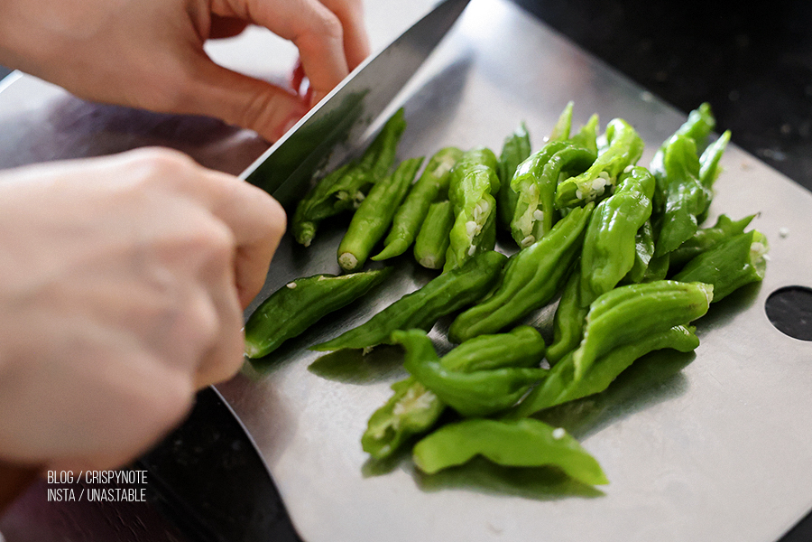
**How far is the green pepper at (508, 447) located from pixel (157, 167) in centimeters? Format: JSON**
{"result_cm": 16.7}

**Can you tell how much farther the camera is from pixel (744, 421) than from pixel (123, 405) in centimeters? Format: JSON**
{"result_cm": 12.3}

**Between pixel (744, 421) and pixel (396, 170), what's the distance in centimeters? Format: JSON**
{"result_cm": 20.1}

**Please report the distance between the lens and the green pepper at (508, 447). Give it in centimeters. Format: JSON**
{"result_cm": 38.7}

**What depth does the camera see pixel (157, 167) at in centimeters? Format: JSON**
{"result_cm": 31.7}

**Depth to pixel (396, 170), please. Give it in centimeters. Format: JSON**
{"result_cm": 50.6}

